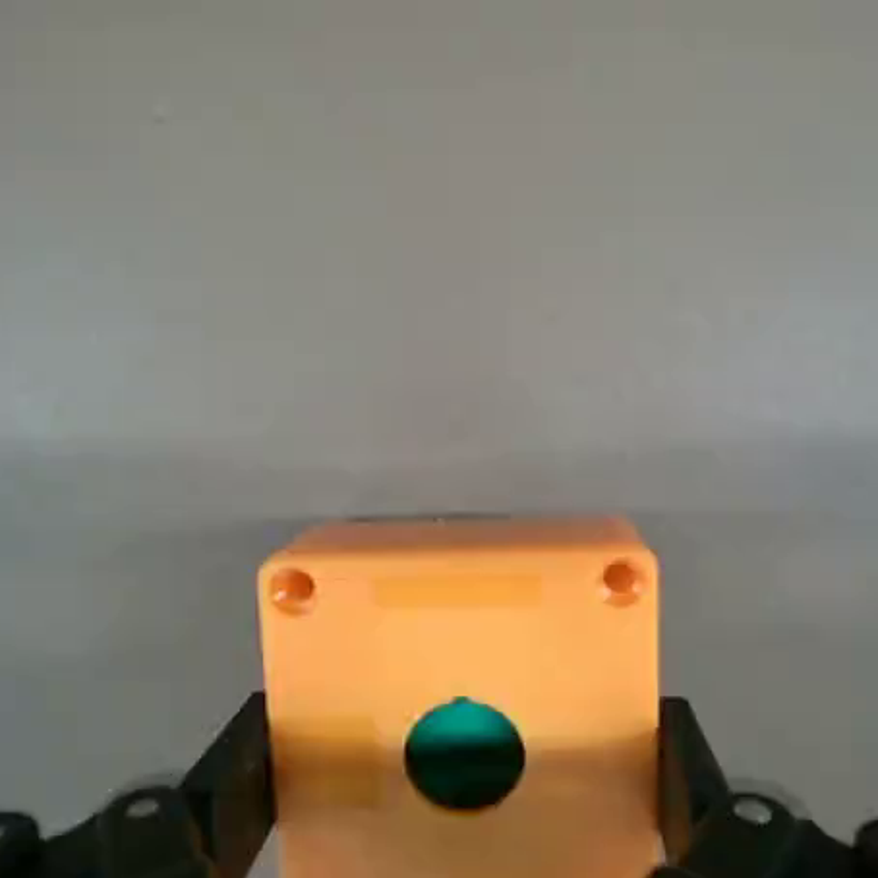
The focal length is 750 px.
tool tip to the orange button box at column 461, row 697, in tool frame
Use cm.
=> 0.1 centimetres to the left, 1.4 centimetres up and 2.1 centimetres back, relative to the hand.
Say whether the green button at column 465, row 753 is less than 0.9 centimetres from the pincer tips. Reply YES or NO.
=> NO.
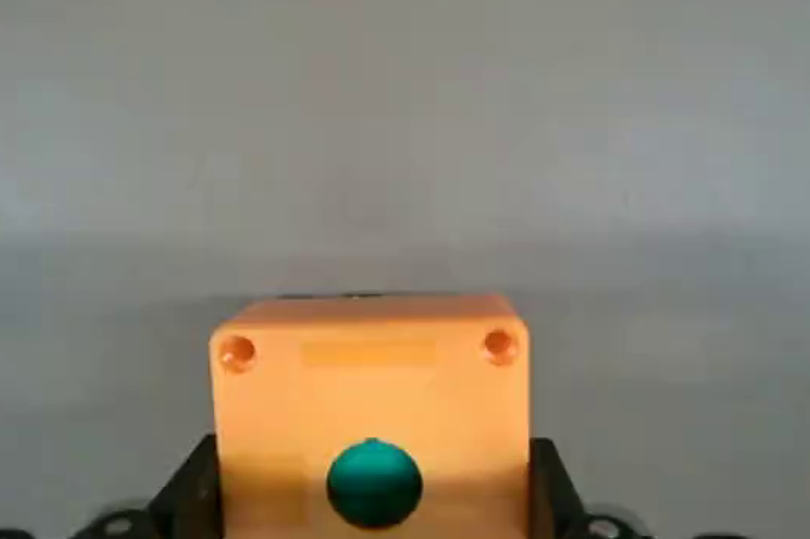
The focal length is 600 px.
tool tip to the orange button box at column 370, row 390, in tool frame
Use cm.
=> 0.1 centimetres to the left, 2.3 centimetres up and 1.6 centimetres back, relative to the hand.
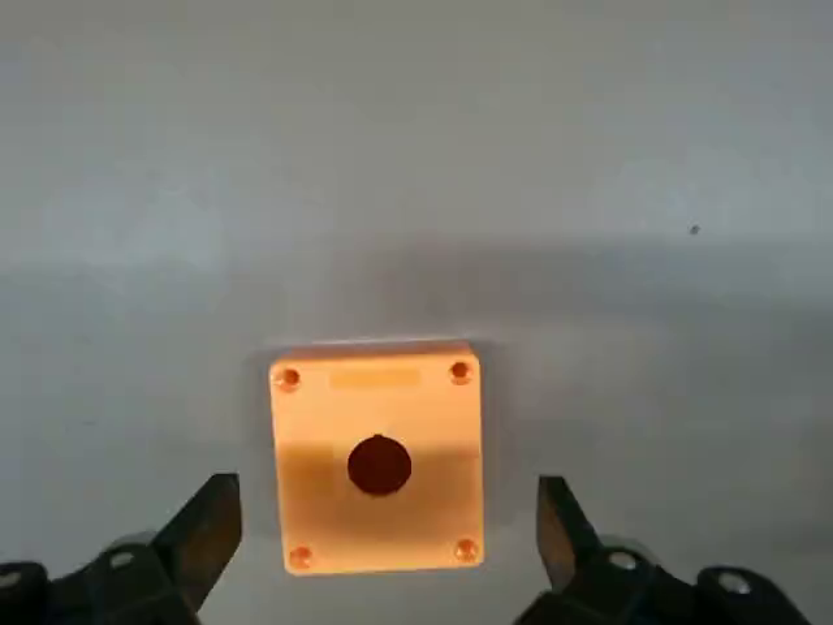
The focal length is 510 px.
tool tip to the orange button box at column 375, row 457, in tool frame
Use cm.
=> 0.7 centimetres to the left, 0.0 centimetres up and 1.9 centimetres forward, relative to the hand.
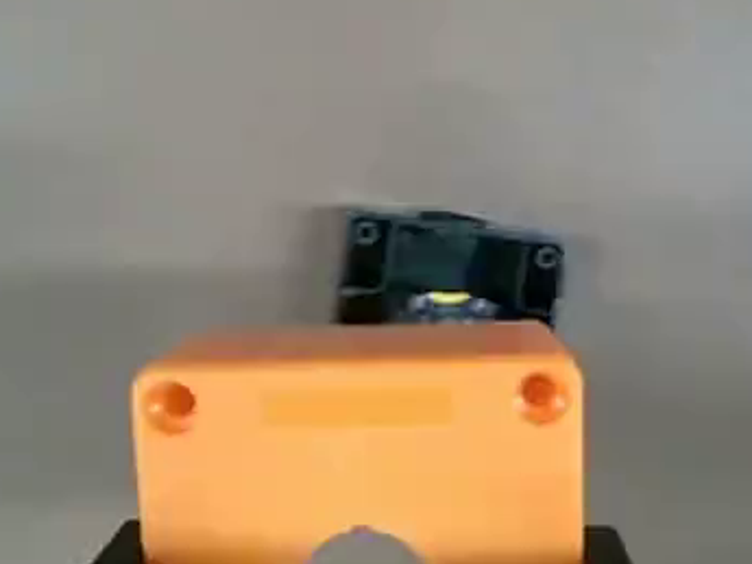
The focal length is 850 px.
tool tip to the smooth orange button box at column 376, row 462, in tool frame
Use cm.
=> 0.2 centimetres to the right, 2.4 centimetres up and 2.1 centimetres back, relative to the hand.
